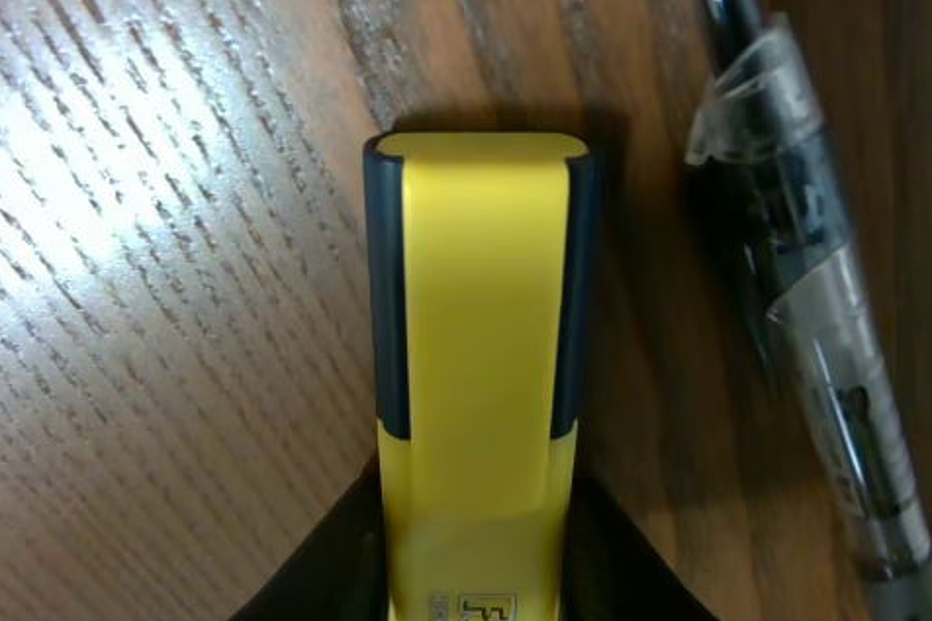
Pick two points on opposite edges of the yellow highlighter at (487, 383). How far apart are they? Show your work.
True size ≈ 2.3 cm
Endpoints: (376, 383), (580, 383)
Size in pixels = 580 - 376 = 204 px
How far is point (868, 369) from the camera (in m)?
0.075
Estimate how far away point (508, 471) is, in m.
0.074
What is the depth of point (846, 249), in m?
0.068
